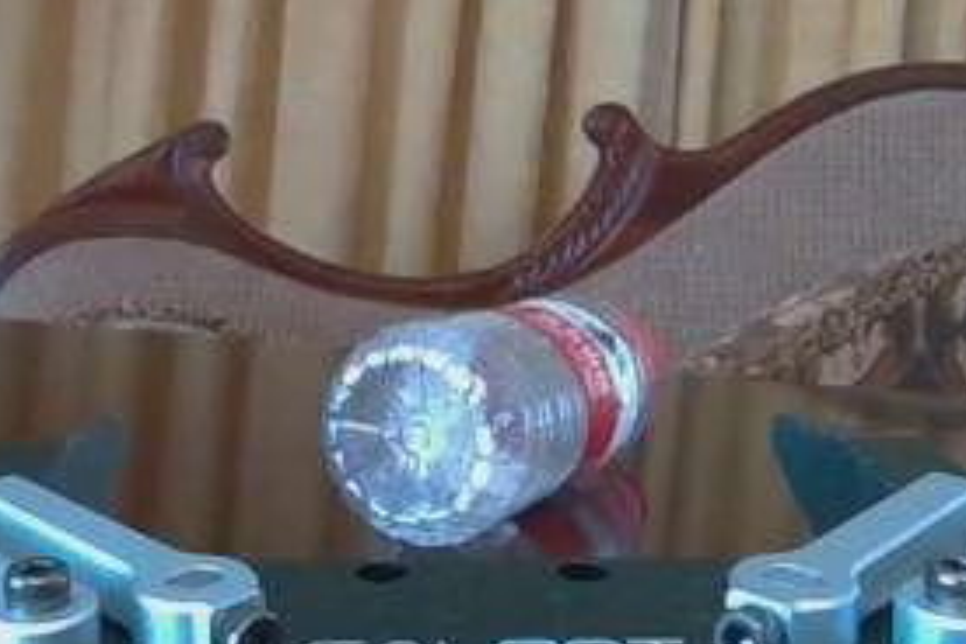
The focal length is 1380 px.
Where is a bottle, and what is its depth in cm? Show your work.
Location: (463, 418)
Endpoints: (449, 321), (538, 499)
Apparent size = √((538 - 449)² + (499 - 321)²) = 199 px
Real size ≈ 5.9 cm
Depth = focal length × real size / apparent size = 1380 × 5.9 / 199 = 40.9 cm
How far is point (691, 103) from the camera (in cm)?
248.1
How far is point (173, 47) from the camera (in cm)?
237.8
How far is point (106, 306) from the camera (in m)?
1.669
